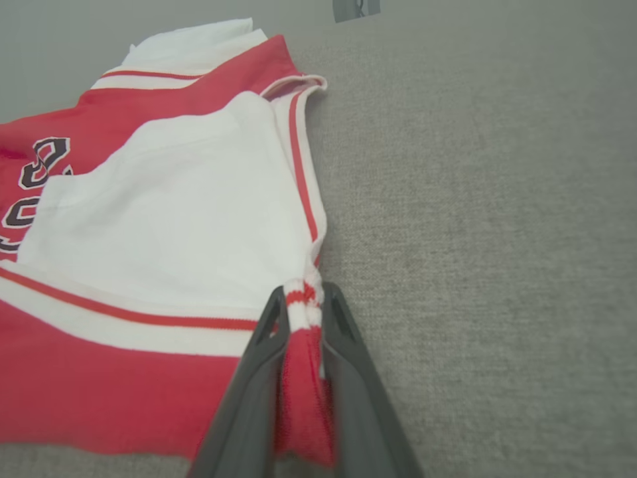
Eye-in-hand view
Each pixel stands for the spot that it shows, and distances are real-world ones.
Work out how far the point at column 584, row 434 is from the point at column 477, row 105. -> 0.127 m
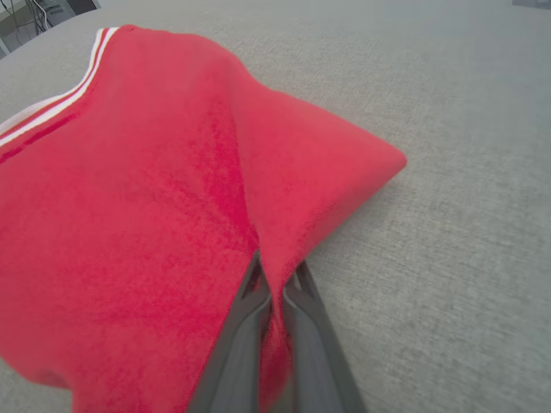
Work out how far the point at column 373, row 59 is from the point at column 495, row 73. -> 0.067 m
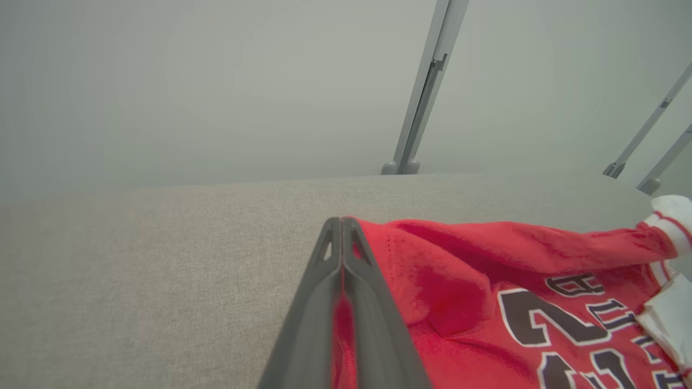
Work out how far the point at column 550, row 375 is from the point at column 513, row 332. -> 0.031 m
